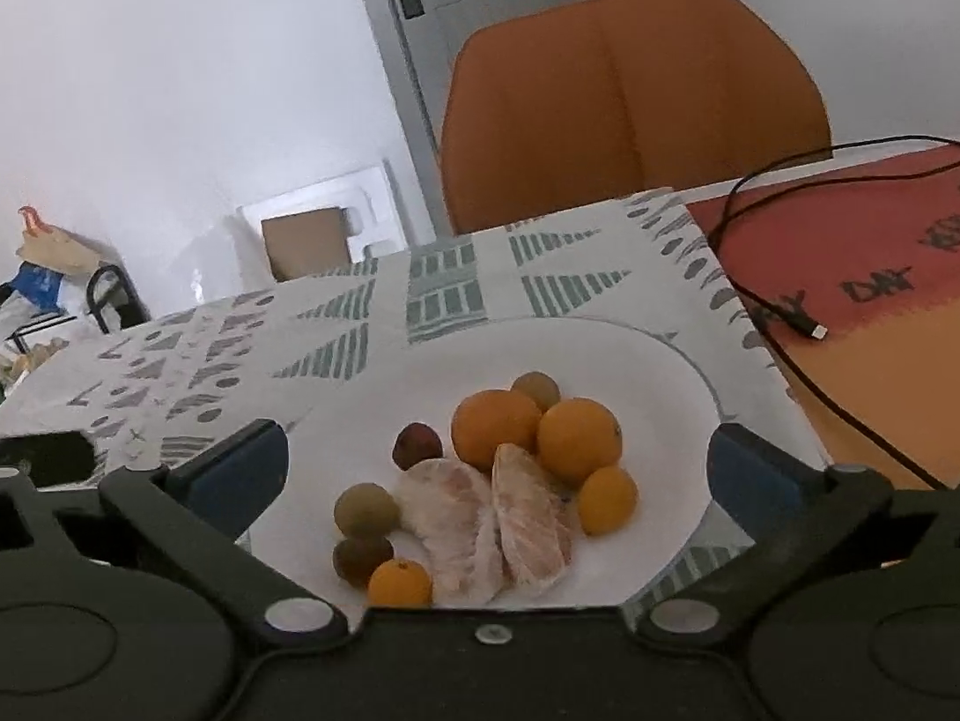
7.7cm wide hole, the small round orange fruit near (579, 435) pass or not
(A) Yes (B) No
Answer: A
Which is at a greater distance from the camera, the white plate or the patterned cloth near (164, 388)?
(A) the white plate (B) the patterned cloth
Answer: B
depth from camera for the small round orange fruit near (579, 435)
(A) 26.9cm (B) 50.7cm
Answer: A
